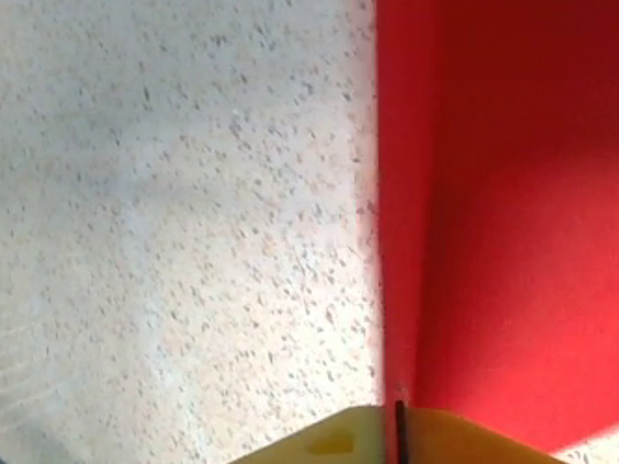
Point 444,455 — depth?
3.0 in.
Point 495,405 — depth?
8.1 in.
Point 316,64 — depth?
9.3 in.
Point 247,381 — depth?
12.7 in.
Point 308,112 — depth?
9.7 in.
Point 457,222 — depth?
7.8 in.
